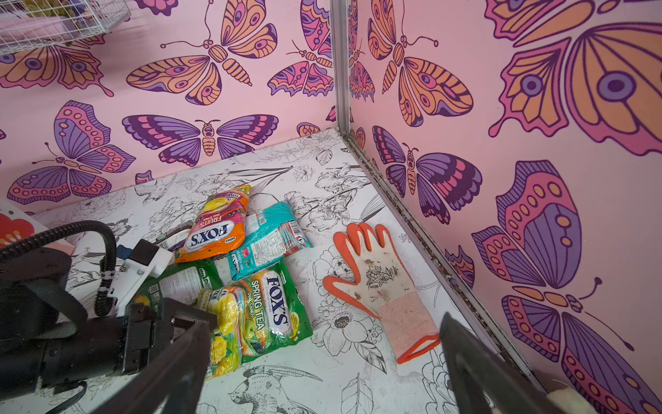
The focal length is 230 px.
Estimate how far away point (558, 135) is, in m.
0.221
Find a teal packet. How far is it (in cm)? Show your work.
Pixel: (274, 235)
Endpoints: (227, 255), (298, 223)
Apparent span = sqrt((298 - 227)^2 + (255 - 223)^2) = 78 px
True span: about 14.2 cm
Depth = focal length * true span / apparent span = 230 * 14.2 / 78 = 41.9 cm
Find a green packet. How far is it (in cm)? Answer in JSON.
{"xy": [258, 308], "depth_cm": 34.5}
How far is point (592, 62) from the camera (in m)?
0.186
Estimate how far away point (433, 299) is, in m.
0.360
